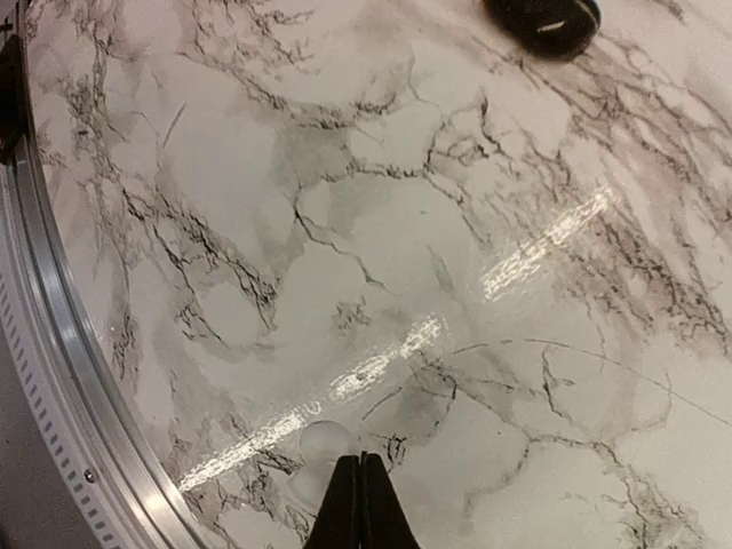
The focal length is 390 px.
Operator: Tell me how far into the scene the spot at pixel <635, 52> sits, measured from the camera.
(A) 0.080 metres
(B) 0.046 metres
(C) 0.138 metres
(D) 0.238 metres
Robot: C
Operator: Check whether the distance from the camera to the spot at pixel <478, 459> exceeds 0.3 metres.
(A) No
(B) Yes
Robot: A
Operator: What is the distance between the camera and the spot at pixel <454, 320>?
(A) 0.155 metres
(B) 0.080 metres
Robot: A
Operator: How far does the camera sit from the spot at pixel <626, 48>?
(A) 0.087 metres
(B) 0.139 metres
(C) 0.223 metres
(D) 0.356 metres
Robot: B
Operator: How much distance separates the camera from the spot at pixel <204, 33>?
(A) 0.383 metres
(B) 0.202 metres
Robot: B
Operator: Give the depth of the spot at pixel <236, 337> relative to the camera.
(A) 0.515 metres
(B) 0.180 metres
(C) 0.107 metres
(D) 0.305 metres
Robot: B
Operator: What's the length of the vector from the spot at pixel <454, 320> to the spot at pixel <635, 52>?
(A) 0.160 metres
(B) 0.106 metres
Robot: A
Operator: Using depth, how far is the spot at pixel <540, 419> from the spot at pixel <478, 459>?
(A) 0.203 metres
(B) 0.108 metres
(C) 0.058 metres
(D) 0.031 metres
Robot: D
